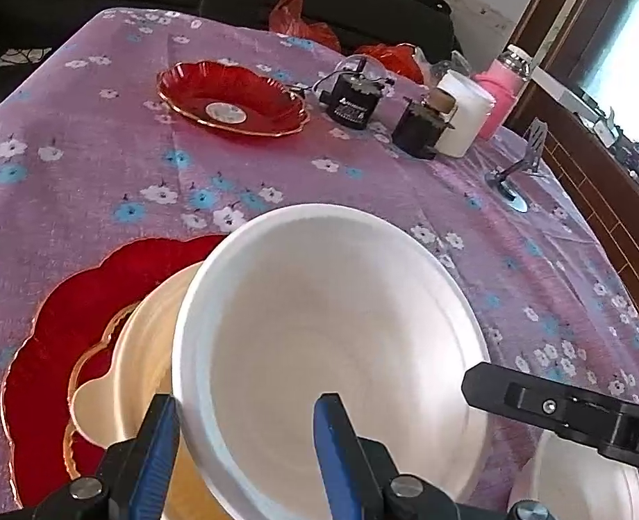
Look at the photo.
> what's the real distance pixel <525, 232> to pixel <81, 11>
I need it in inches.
The 3D distance between pixel <525, 232> and pixel <81, 11> comes to 56.3 inches.
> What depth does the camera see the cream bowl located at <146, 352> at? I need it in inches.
From the viewpoint of this photo, the cream bowl located at <146, 352> is 5.2 inches away.
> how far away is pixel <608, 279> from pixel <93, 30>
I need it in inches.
Going straight from pixel <93, 30> to pixel <608, 279> covers 33.7 inches.
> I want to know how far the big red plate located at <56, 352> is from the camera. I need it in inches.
The big red plate located at <56, 352> lies at roughly 6.3 inches from the camera.
